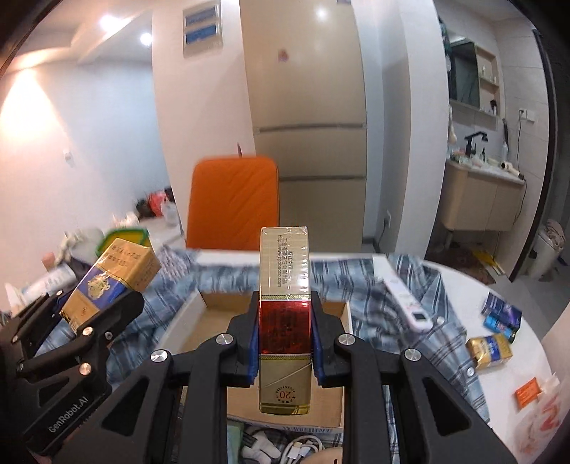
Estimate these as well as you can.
So how far away from us is the white remote at (410, 303) in this picture in millimetres? Reply in plain English.
=> The distance between the lens and the white remote at (410, 303) is 292 millimetres.
What is the distance between the camera and the gold-and-red cigarette pack at (284, 296) in millimetres? Reply in plain English.
=> Looking through the camera, the gold-and-red cigarette pack at (284, 296) is about 99 millimetres away.
How far apart are the cardboard box at (217, 303) and the gold-and-red cigarette pack at (284, 296) in real space, point to point in millimetres? Reply in plain English.
=> The actual distance between the cardboard box at (217, 303) and the gold-and-red cigarette pack at (284, 296) is close to 278 millimetres.
How far is the cardboard box at (217, 303) from me, looking through this camera in millimetres? Reply in plain English.
=> The camera is separated from the cardboard box at (217, 303) by 342 millimetres.
For this image, determine the depth of the blue plaid cloth at (410, 285). In millimetres, please. Reply in plain English.
=> The z-distance from the camera to the blue plaid cloth at (410, 285) is 349 millimetres.
How far into the scene is the spot at pixel (304, 267), counting from the camera in millimetres? Reply in plain English.
=> The distance between the lens and the spot at pixel (304, 267) is 105 millimetres.
From the spot at pixel (456, 133), how far is the white remote at (410, 303) in millimetres? Reply in plain English.
=> Straight-line distance, the spot at pixel (456, 133) to the white remote at (410, 303): 1608 millimetres.
